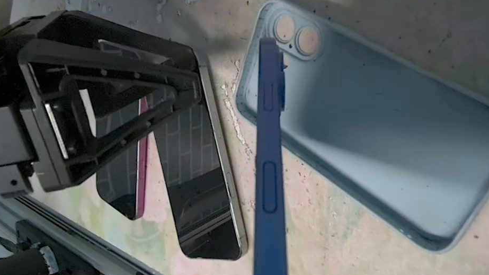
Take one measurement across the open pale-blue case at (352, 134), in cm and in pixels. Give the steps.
Actual span ≈ 7.5 cm
Opposite edges: (324, 176), (405, 60)
Apparent span = √((405 - 324)² + (176 - 60)²) = 141 px
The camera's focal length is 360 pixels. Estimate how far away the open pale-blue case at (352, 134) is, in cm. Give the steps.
Distance = focal length · actual span / apparent span = 360 · 7.5 / 141 = 19.1 cm
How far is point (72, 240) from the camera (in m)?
0.432
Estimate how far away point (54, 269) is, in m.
0.433
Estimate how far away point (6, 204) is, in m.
0.550
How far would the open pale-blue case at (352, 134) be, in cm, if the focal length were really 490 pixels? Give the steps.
Distance = focal length · actual span / apparent span = 490 · 7.5 / 141 = 26.1 cm
